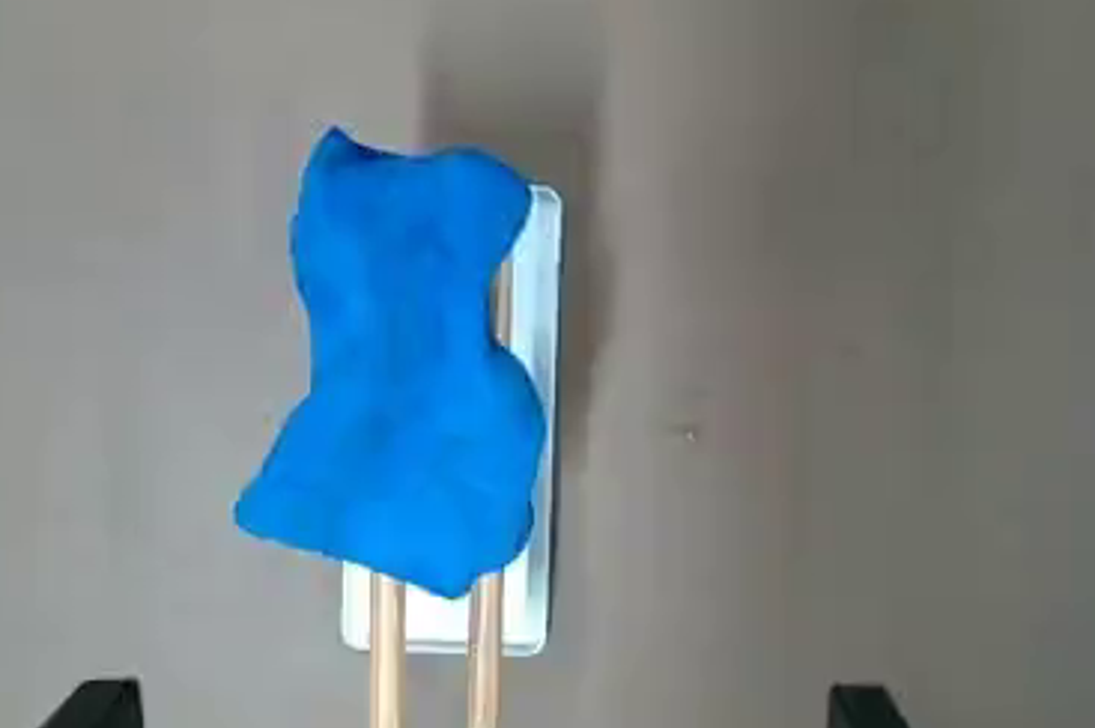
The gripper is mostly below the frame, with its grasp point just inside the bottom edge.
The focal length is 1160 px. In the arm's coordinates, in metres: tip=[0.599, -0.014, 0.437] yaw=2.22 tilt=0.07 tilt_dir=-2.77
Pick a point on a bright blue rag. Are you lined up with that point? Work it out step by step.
Bright blue rag: at (401, 472)
Going straight down, the gripper lands at: (531, 413)
Error right in the image ≈ -0.047 m
Error up in the image ≈ -0.019 m
Image right, in the arm's axes = (cos(yaw), sin(yaw)) = (cos(2.22), sin(2.22)) = (-0.605, 0.797)
Image up, in the arm's axes = (-sin(yaw), cos(yaw)) = (-0.797, -0.605)
Move = error right · image right + error up · image up = -0.047 · (-0.605, 0.797) + (-0.019) · (-0.797, -0.605) = (0.044, -0.026) m
Goal = tip + move = (0.599, -0.014) + (0.044, -0.026) = (0.643, -0.040) m
Length of the move = √(0.044² + (-0.026)²) = 0.051 m
Lined up (within 0.02 m)? 0.051 ≥ 0.02, so no
